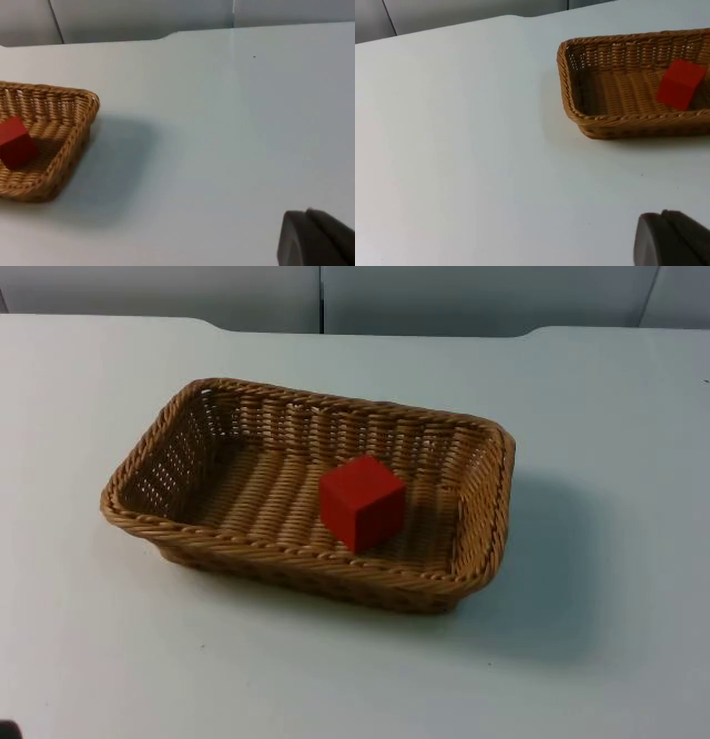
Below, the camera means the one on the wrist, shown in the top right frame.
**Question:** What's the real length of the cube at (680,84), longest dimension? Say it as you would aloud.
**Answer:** Seven centimetres.

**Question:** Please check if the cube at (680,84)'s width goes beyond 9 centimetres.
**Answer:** No.

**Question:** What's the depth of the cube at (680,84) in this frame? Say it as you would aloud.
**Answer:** Fifty-one centimetres.

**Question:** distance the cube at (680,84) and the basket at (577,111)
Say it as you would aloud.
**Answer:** Seventeen centimetres.

